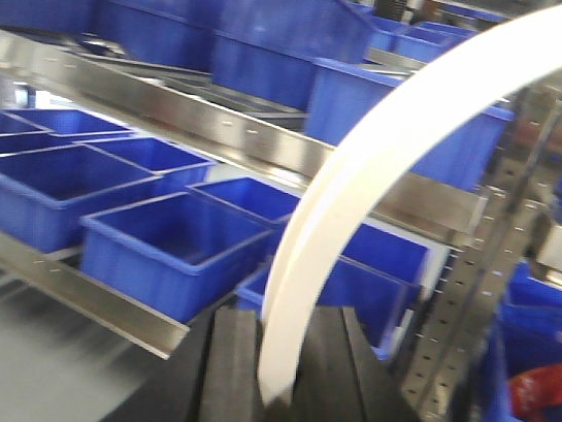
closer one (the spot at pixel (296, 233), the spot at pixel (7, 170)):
The spot at pixel (296, 233)
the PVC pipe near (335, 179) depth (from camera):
9.4 centimetres
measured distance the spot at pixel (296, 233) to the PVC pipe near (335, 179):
2.0 centimetres
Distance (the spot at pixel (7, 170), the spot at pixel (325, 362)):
167.3 centimetres
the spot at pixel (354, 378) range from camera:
8.6 centimetres
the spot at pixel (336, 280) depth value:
152.4 centimetres
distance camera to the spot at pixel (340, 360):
9.2 centimetres
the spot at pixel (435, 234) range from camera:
91.5 centimetres
